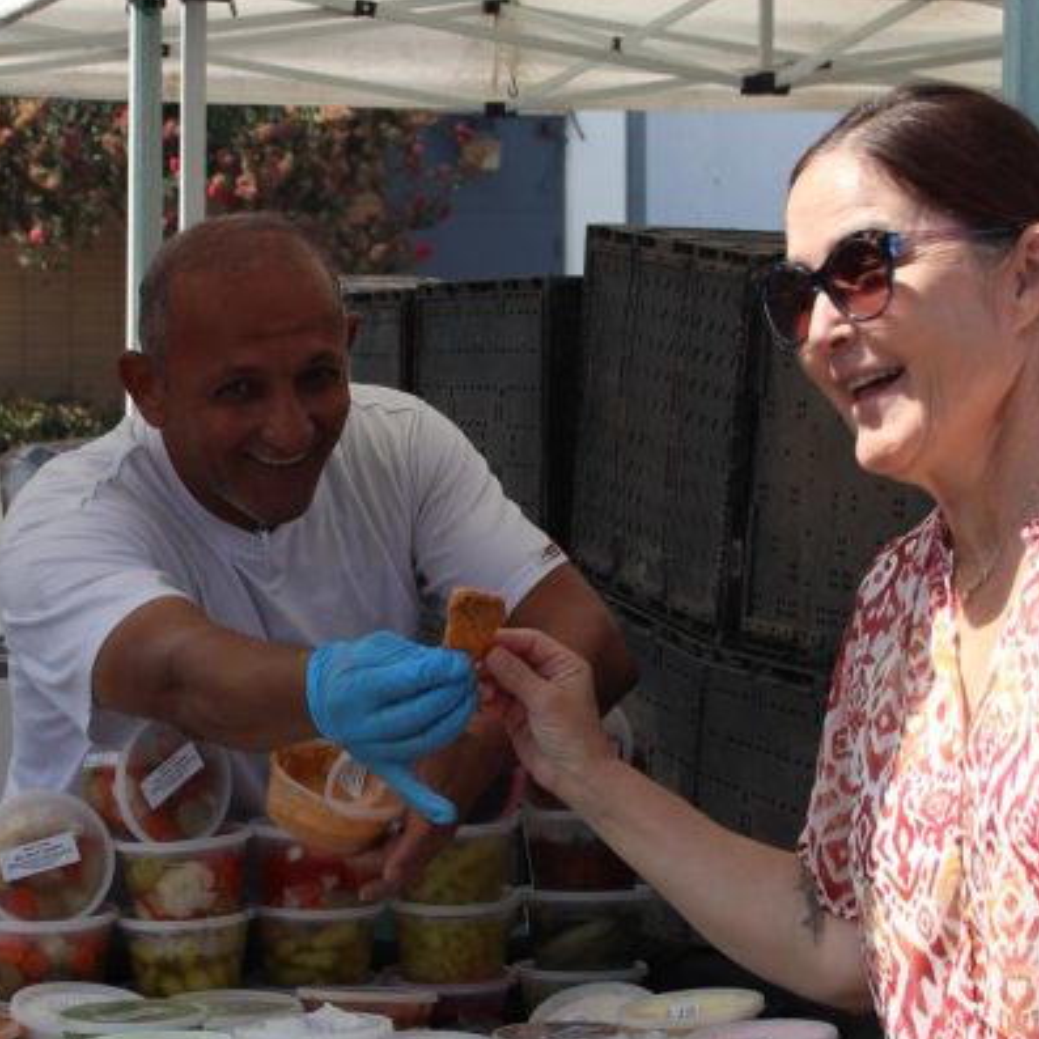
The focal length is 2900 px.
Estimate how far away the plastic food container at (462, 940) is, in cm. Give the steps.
Edges: (393, 938), (513, 938)
True size ~ 14.9 cm
Apparent size = 513 - 393 = 120 px
Depth = focal length * true size / apparent size = 2900 * 14.9 / 120 = 360.1 cm
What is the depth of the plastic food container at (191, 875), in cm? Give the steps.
Edges: (116, 889), (248, 872)
True size ~ 16.3 cm
Apparent size = sqrt((248 - 116)**2 + (889 - 872)**2) = 133 px
Depth = focal length * true size / apparent size = 2900 * 16.3 / 133 = 355.4 cm
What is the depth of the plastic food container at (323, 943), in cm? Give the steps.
Edges: (255, 944), (376, 944)
True size ~ 15.0 cm
Apparent size = 376 - 255 = 121 px
Depth = focal length * true size / apparent size = 2900 * 15.0 / 121 = 359.5 cm
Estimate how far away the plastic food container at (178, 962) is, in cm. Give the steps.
Edges: (125, 959), (247, 953)
True size ~ 15.0 cm
Apparent size = sqrt((247 - 125)**2 + (959 - 953)**2) = 122 px
Depth = focal length * true size / apparent size = 2900 * 15.0 / 122 = 356.6 cm
